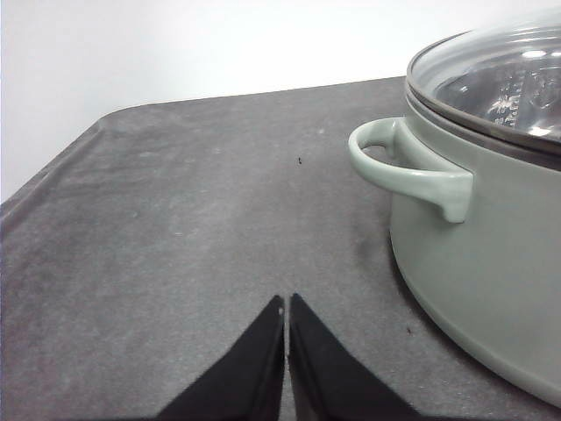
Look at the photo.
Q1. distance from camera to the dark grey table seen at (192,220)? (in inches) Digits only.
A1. 15.6

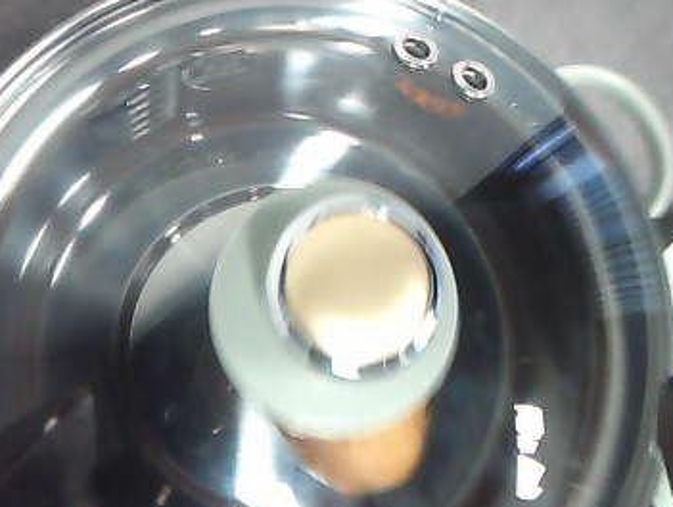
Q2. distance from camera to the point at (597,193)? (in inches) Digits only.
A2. 12.3

